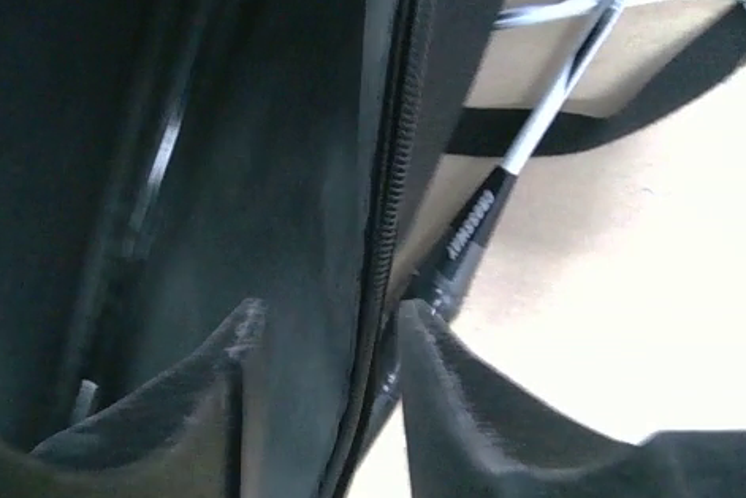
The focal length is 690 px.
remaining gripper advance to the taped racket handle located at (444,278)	6.9 centimetres.
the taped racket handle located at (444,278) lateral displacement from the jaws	Right: 4.0 centimetres.
